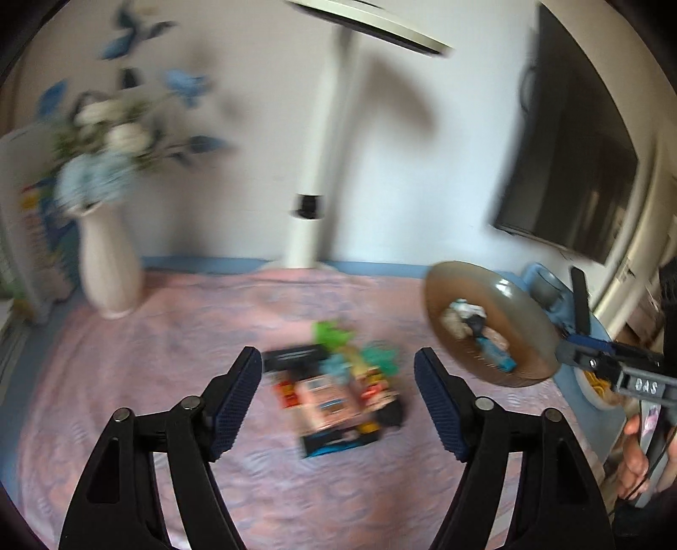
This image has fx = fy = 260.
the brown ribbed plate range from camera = 33.5 cm.
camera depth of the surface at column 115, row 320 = 24.9 cm.
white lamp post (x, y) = column 315, row 169
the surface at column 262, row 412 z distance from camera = 22.4 cm.
